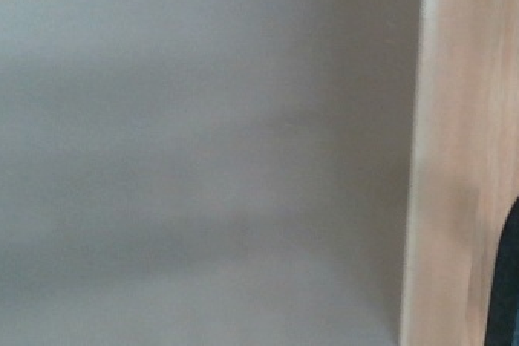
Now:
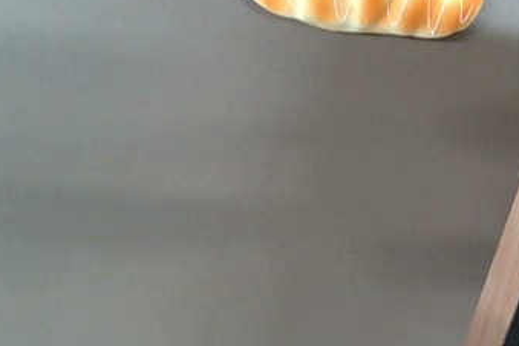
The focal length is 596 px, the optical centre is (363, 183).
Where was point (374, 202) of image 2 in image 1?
[81, 174]
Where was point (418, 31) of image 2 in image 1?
out of view
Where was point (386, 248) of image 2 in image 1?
[116, 218]
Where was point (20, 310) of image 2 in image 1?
out of view
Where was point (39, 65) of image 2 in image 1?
out of view
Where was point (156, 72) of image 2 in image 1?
out of view
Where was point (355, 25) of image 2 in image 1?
out of view
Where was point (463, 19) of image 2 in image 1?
out of view
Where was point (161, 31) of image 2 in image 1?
out of view
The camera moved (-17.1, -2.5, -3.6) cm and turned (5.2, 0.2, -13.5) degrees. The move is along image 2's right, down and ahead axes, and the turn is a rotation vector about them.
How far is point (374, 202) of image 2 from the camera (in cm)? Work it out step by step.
Same point in image 1: (81, 174)
Lens distortion: small
Corrected for the turn = (81, 174) rotated by (-5.2, -0.2, 13.5) degrees = (83, 162)
Shift in x = 83 − 374 = -291 px
Pixels from centre = 83 − 363 = -280 px
Depth = (focal length × move right − pixels from centre × move ahead) / shift = (596 × (-17.1) − (-280) × (-3.6)) / (-291) = (-10191.6 − 1008) / (-291) = -11199.6 / (-291) = 38.5 cm
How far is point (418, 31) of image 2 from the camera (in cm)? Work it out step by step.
Same point in image 1: out of view, so can't triangulate
Depth ≈ 33.0 cm
